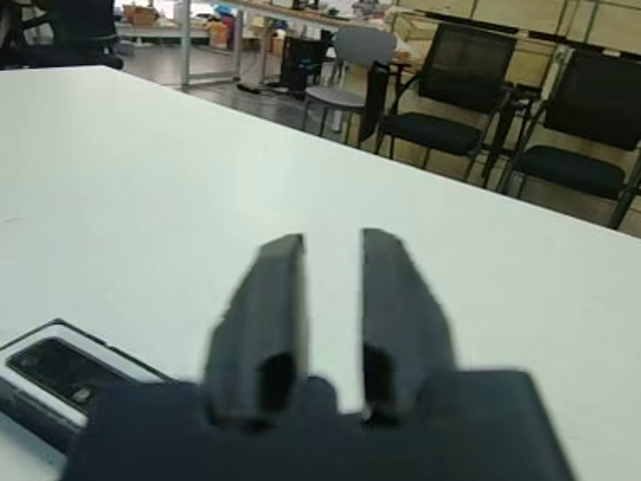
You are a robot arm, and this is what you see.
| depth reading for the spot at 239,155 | 62.6 cm |
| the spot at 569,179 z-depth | 199.0 cm |
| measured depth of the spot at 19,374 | 23.5 cm |
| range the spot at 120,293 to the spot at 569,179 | 201.8 cm |
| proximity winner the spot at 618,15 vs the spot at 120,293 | The spot at 120,293 |
